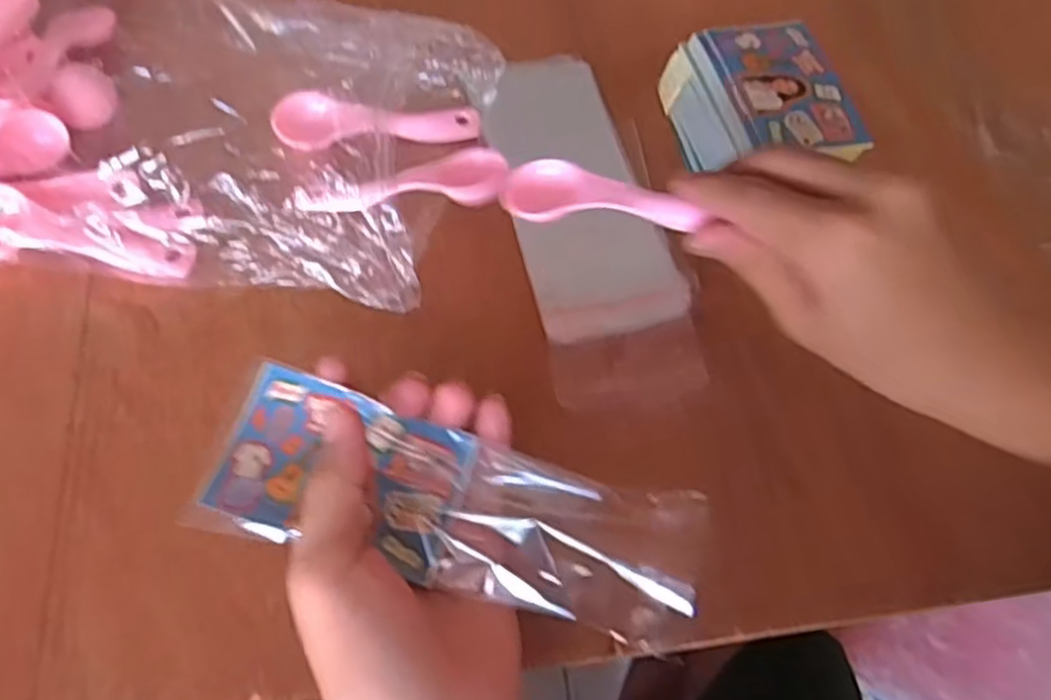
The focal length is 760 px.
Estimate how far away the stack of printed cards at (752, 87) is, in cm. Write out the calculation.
Opposite edges: (659, 98), (850, 98)
Real span across the view: about 10.5 cm
Apparent span = 850 - 659 = 191 px
Depth = focal length * real span / apparent span = 760 * 10.5 / 191 = 41.8 cm
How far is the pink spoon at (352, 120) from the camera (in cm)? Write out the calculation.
Opposite edges: (270, 120), (480, 120)
Real span across the view: about 11.5 cm
Apparent span = 480 - 270 = 210 px
Depth = focal length * real span / apparent span = 760 * 11.5 / 210 = 41.6 cm
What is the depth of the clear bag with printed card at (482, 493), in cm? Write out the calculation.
Opposite edges: (227, 438), (699, 577)
Real span across the view: about 18.4 cm
Apparent span = sqrt((699 - 227)^2 + (577 - 438)^2) = 492 px
Depth = focal length * real span / apparent span = 760 * 18.4 / 492 = 28.4 cm
